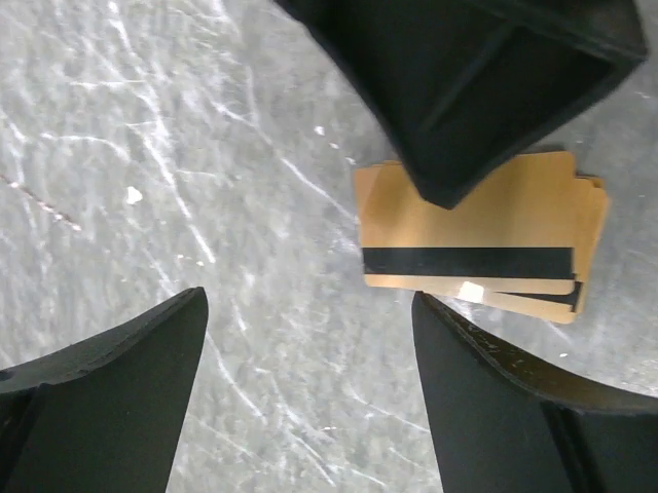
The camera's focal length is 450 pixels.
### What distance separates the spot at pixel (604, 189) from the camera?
0.161 m

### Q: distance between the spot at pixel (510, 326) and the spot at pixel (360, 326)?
0.071 m

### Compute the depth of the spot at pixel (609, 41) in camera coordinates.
0.075 m

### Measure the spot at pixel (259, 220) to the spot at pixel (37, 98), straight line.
0.188 m

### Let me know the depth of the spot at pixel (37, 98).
0.293 m

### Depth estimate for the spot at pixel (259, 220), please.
0.236 m

